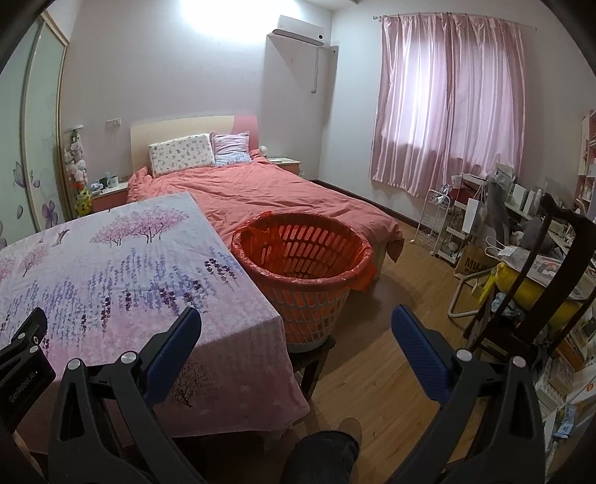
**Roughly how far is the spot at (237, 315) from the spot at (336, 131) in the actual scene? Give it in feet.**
10.7ft

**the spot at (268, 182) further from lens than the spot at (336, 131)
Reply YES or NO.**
NO

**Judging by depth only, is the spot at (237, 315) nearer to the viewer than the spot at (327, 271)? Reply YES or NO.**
YES

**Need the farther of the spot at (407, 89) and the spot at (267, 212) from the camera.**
The spot at (407, 89)

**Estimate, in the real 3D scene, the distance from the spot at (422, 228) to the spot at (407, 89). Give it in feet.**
5.2ft

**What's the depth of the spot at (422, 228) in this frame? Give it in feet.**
7.5ft

